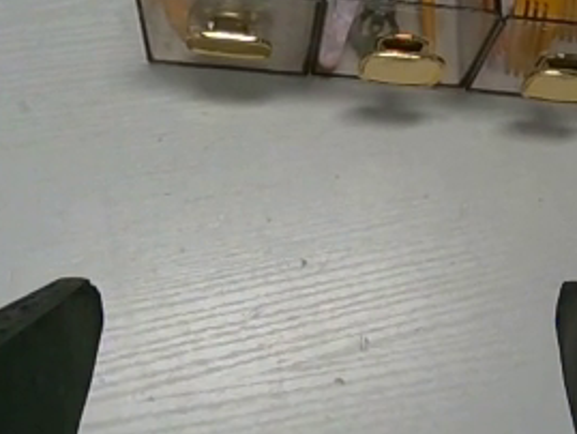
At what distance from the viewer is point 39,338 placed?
12.8cm

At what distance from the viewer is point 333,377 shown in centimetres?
36.6

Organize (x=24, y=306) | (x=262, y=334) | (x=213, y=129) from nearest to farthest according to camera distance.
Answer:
(x=24, y=306) < (x=262, y=334) < (x=213, y=129)

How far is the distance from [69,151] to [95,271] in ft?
0.195

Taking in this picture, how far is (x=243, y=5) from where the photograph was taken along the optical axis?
0.365 m

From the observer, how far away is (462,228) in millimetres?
395

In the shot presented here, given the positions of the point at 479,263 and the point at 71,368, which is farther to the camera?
the point at 479,263

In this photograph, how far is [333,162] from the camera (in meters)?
0.402

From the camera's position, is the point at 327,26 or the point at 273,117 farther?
the point at 273,117

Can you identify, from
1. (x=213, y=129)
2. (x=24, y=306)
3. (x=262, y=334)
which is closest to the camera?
(x=24, y=306)

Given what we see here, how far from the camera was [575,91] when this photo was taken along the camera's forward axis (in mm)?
388

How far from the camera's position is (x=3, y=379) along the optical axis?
11.5 centimetres

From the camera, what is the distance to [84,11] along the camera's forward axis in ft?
1.383

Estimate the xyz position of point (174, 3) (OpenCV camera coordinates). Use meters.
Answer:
(-0.048, -0.092, 0.366)

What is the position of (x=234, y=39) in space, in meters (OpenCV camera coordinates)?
(-0.023, -0.079, 0.379)

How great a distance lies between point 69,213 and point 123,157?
0.116 ft

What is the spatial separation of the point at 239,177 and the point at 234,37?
2.52 inches

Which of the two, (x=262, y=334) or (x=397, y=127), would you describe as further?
(x=397, y=127)

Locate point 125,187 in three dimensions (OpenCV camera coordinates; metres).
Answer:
(-0.073, -0.013, 0.390)

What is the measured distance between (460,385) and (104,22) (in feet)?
0.797

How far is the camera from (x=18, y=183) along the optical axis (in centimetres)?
38.7

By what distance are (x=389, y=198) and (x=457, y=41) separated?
7.9 centimetres
